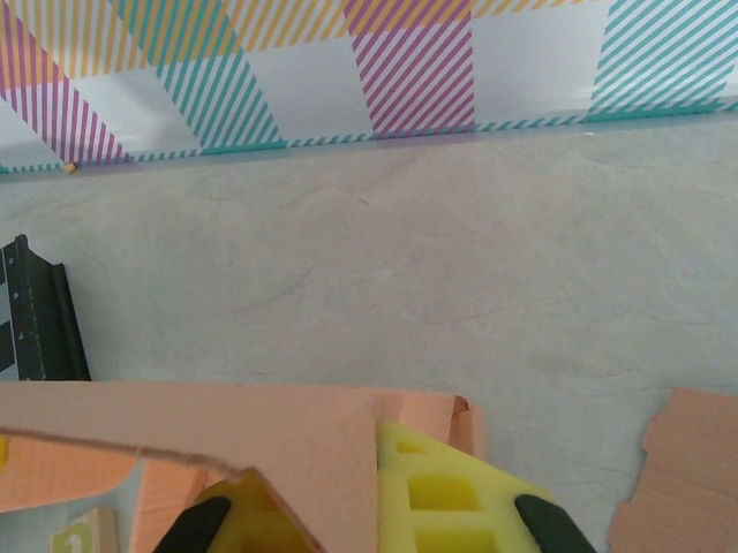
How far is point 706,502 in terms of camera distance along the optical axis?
0.601ft

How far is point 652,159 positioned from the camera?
1.008ft

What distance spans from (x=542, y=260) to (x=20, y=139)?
52.9 cm

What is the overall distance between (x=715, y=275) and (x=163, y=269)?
37.1cm

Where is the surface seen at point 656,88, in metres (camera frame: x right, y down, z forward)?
(0.215, -0.140, 0.330)

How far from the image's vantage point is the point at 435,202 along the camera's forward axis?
1.081 ft

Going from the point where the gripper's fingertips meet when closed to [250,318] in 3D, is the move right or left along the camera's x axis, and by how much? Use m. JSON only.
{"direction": "left", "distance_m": 0.079}

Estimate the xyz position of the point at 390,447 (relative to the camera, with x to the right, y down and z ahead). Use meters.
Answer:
(0.005, 0.030, 0.079)

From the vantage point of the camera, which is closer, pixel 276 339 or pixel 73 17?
pixel 276 339

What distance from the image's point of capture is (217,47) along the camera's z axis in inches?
13.93

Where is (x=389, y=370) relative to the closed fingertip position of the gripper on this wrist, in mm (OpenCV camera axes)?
(13, 19, 174)

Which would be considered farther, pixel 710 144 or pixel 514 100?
pixel 514 100

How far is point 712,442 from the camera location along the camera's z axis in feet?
0.640

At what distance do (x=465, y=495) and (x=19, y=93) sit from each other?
530 millimetres

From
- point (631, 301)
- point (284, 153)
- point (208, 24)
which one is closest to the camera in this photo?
point (631, 301)

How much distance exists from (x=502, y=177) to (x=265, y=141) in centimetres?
22.4

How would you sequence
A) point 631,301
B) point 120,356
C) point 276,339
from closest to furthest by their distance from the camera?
point 631,301
point 276,339
point 120,356

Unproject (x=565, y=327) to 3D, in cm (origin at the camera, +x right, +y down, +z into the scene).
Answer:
(11.5, 2.8, 25.7)

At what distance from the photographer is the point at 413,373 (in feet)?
0.862

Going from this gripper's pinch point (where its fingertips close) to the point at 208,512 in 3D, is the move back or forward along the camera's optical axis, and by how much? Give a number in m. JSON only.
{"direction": "back", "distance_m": 0.032}

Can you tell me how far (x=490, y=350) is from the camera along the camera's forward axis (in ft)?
0.852

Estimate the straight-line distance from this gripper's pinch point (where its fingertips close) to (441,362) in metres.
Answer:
0.176

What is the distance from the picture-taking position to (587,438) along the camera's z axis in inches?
8.82

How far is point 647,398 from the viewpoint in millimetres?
228

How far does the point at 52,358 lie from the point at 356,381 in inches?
7.77

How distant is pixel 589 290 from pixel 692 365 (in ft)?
0.205

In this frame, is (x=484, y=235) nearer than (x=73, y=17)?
Yes
